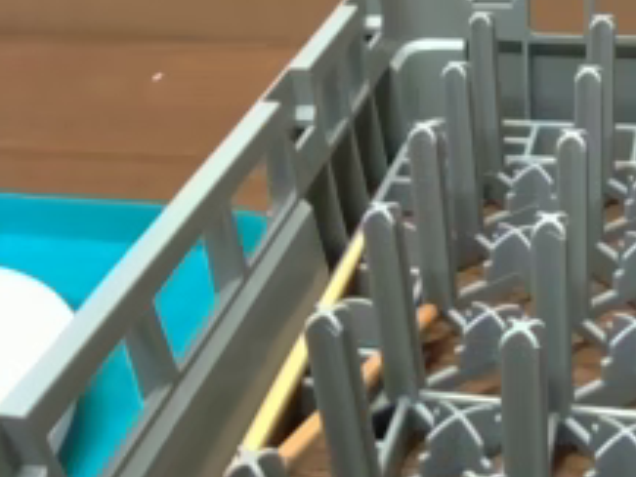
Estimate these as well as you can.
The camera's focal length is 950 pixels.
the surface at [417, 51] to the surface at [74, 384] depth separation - 232mm
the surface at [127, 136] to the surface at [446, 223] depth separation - 230mm
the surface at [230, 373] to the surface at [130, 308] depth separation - 46mm
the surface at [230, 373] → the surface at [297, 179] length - 86mm
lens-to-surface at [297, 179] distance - 367mm
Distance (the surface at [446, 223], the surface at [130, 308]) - 135mm
